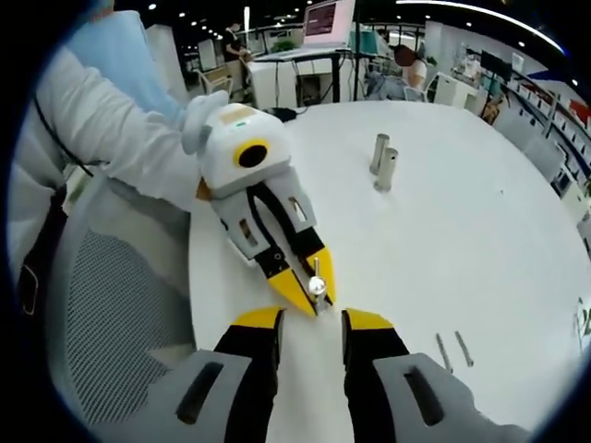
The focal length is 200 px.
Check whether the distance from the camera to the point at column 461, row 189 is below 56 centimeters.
yes
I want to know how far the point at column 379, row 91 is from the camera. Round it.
152 centimeters
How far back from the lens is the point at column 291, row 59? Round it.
42 centimeters
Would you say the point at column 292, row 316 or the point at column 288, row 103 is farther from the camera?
the point at column 288, row 103
